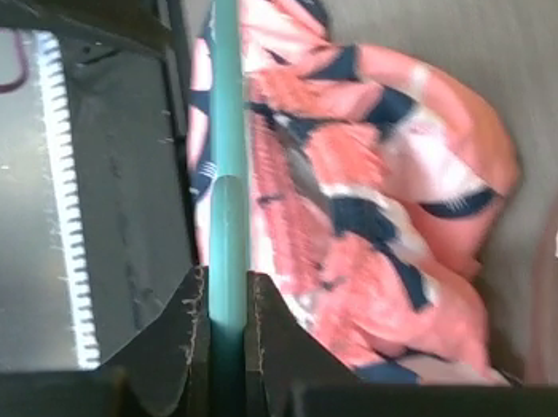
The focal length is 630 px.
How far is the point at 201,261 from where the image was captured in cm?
48.6

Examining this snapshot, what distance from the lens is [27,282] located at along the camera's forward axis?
55.7 centimetres

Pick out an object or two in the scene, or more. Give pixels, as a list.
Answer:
- hanger [231,228]

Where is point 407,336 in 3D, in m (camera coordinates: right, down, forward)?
(0.066, 0.067, 0.329)

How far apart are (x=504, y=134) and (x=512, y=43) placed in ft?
0.211

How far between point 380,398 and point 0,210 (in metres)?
0.606

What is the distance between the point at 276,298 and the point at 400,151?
23.0 centimetres

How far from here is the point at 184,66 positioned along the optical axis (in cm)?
49.6

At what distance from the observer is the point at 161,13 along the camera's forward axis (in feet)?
1.653

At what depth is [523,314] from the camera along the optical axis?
15.01 inches

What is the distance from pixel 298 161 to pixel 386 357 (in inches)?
4.82

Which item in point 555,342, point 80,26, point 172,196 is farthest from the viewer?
point 172,196

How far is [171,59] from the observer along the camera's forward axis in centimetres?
50.2

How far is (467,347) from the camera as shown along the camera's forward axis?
0.339 metres

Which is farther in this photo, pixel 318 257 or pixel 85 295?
pixel 85 295

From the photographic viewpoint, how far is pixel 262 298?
0.119 metres

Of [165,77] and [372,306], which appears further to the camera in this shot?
[165,77]

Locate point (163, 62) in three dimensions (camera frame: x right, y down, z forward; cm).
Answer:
(-9.4, -11.9, 50.4)
